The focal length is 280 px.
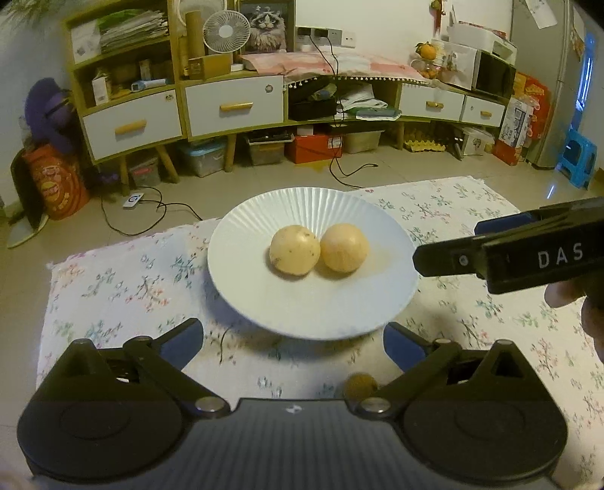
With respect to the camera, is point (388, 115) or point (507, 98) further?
point (507, 98)

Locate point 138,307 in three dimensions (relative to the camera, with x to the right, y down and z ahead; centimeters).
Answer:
(-16.2, 5.2, 25.9)

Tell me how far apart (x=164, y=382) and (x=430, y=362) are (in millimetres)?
79

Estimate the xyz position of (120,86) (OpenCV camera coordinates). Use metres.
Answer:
(-0.650, -0.650, 0.762)

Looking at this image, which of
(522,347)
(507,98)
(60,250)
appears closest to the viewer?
(522,347)

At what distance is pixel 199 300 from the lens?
0.27 metres

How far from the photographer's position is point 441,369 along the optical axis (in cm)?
7.1

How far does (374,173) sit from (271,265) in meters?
0.97

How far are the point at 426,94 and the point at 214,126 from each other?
3.281 ft

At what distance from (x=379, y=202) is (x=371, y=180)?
0.75 m

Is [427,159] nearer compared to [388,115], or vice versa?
[388,115]

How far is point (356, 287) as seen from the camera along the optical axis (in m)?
0.28

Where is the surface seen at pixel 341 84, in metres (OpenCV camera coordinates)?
(0.206, -0.740, 1.023)

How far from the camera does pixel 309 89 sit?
0.94 meters

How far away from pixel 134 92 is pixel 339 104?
81.5 centimetres

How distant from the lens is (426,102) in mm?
1114

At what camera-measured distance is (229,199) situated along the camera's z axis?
976mm

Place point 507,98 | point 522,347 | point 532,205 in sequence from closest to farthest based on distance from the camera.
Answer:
point 522,347
point 532,205
point 507,98

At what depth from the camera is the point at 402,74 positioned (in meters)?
1.00

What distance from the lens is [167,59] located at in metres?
0.76

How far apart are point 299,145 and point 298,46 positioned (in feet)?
1.66

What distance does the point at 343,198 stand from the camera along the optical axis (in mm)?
346

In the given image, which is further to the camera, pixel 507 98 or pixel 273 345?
pixel 507 98
